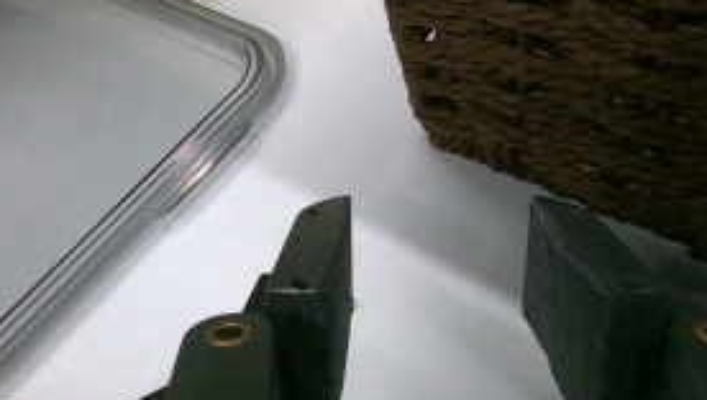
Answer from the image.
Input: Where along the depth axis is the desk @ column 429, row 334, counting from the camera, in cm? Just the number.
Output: 13.4
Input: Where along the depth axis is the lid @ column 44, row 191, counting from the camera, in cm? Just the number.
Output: 19.4
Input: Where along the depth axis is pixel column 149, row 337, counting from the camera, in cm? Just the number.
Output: 15.2
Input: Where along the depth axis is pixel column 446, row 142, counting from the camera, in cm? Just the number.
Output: 16.1
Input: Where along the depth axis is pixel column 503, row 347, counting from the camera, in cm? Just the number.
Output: 12.8
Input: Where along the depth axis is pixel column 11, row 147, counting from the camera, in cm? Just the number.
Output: 21.1
